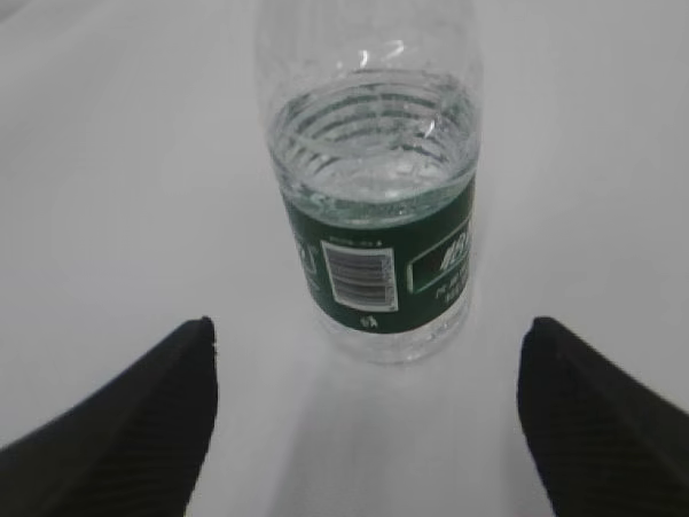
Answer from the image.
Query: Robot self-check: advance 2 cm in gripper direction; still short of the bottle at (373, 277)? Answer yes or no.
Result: yes
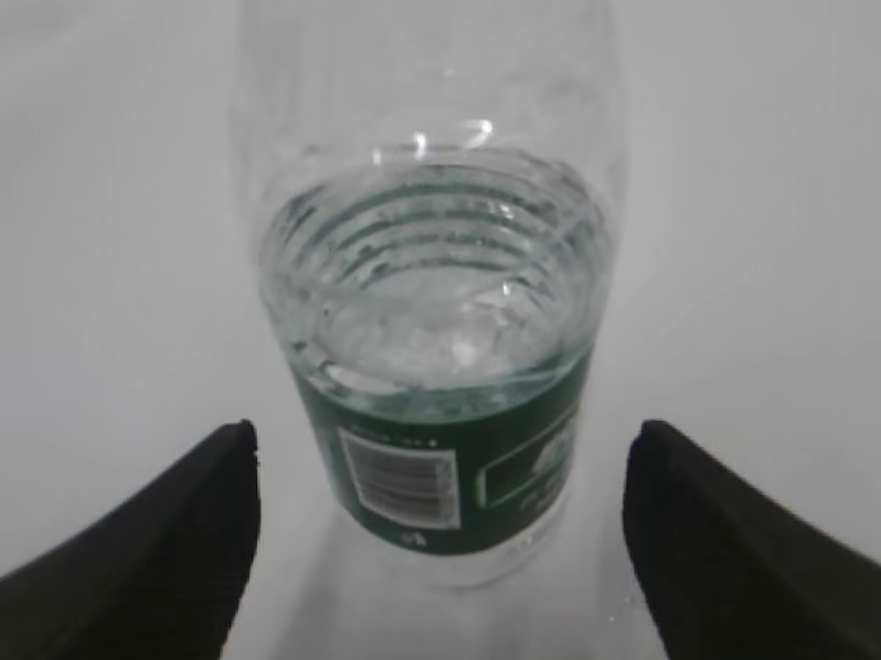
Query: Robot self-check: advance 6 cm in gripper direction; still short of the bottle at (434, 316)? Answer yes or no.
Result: yes
